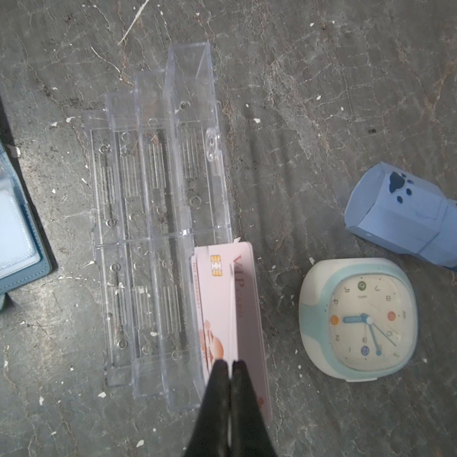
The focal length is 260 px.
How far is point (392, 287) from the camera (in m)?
0.23
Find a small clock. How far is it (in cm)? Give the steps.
Position in the image: (357, 301)
Edge pixels: (299, 322), (417, 317)
Size in pixels = √((417 − 299)² + (322 − 317)²) = 118 px
Physical size ≈ 10.0 cm
Distance = focal length × physical size ÷ size in pixels = 260 × 10.0 ÷ 118 = 22.0 cm
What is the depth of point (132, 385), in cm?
22.3
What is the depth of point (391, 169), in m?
0.22
